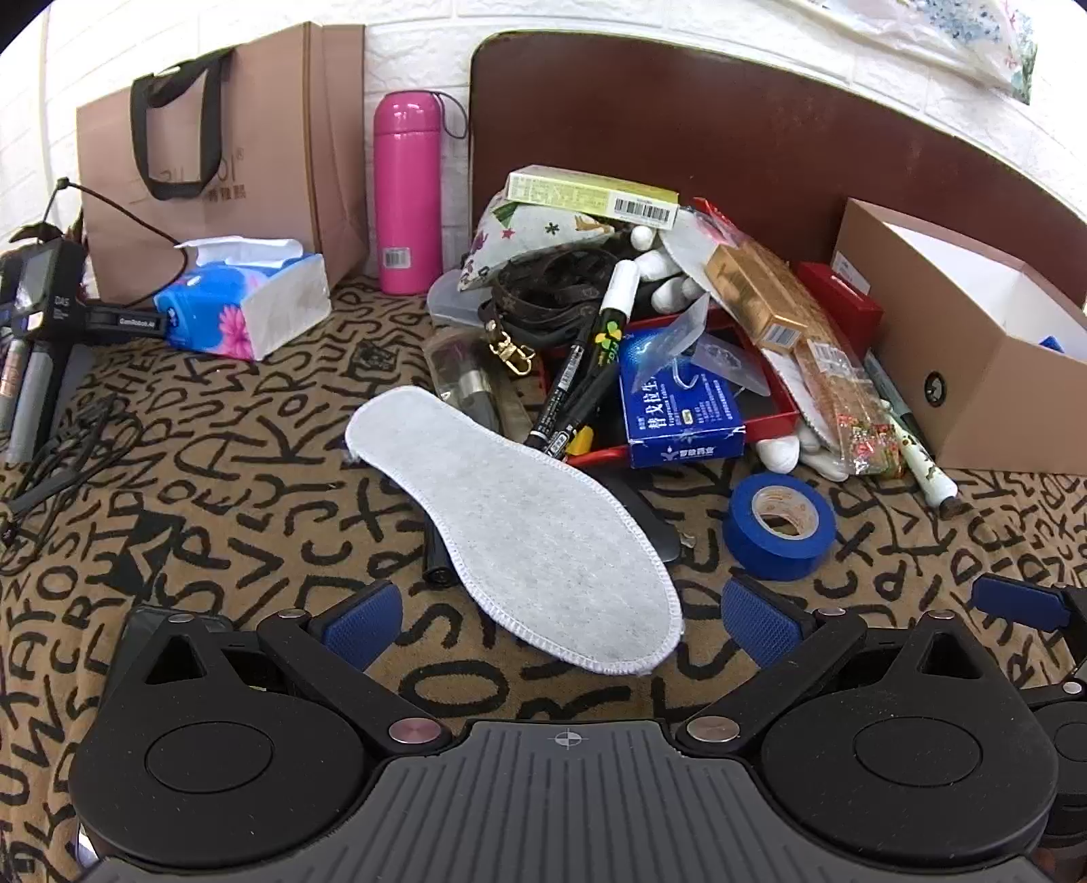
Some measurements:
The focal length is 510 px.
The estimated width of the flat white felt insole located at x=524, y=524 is 0.07 m.
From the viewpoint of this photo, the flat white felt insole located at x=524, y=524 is 0.22 m away.
